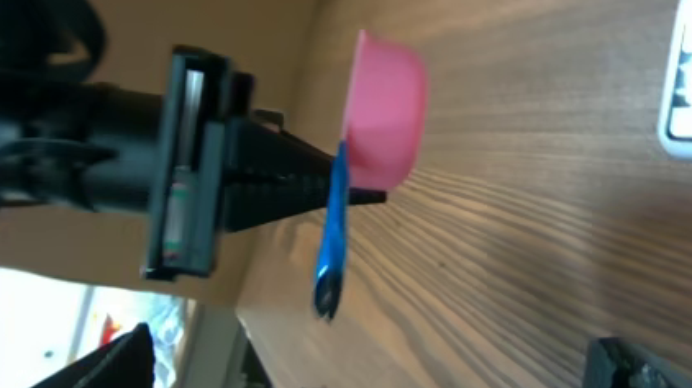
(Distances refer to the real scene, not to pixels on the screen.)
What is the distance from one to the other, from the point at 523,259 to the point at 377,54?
0.512 feet

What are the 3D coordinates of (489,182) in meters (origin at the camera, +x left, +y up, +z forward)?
(-0.097, 0.008, 0.353)

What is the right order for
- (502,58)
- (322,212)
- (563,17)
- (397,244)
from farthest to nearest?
(322,212) > (397,244) > (502,58) > (563,17)

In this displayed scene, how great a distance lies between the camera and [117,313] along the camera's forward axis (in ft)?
6.85

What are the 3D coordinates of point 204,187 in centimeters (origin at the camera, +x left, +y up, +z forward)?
(5.8, 0.3, 22.3)

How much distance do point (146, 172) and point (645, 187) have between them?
226 mm

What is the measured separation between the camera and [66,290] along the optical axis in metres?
2.17

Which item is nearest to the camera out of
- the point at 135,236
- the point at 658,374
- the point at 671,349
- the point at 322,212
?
the point at 658,374

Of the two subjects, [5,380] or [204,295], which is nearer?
[204,295]

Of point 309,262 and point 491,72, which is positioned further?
point 309,262

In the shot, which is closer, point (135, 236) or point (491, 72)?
point (491, 72)

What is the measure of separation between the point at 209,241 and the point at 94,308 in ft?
7.07

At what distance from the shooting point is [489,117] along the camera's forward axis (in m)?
0.37

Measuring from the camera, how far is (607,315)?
25.0cm

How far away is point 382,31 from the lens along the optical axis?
58.2 cm

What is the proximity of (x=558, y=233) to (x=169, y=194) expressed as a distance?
0.661ft

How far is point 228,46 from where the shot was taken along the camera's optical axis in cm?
81.5

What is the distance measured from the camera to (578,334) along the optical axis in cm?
26.3

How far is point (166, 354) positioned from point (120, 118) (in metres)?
1.91

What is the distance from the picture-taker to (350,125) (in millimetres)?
224

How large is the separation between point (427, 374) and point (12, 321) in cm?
224.1

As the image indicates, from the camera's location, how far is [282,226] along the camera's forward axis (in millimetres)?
763

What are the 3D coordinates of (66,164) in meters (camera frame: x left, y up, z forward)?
(0.116, 0.013, 0.227)
